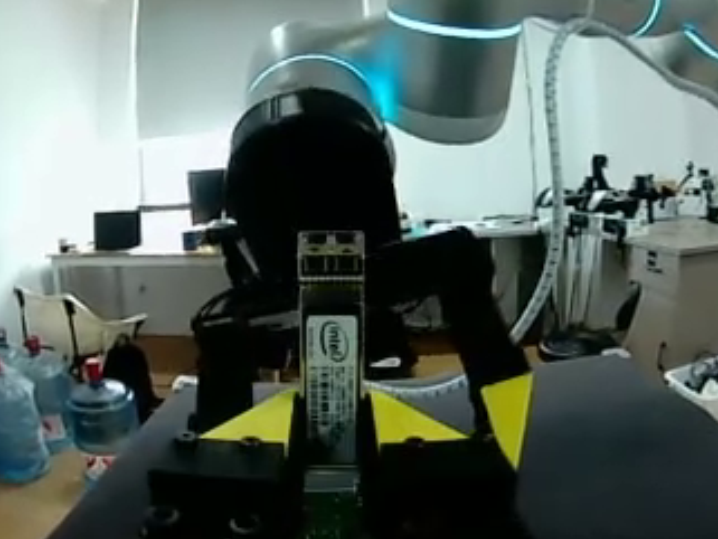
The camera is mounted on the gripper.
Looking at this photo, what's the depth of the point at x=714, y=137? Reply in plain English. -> Approximately 2.45 metres.
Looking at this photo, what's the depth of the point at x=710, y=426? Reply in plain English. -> Approximately 0.41 metres.
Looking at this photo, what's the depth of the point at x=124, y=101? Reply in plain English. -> Approximately 2.84 metres.
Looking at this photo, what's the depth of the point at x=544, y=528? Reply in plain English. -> Approximately 0.33 metres.
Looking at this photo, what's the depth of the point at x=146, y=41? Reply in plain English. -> Approximately 2.76 metres.
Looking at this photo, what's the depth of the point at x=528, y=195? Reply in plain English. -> Approximately 2.91 metres.
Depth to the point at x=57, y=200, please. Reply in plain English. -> Roughly 2.42 metres.
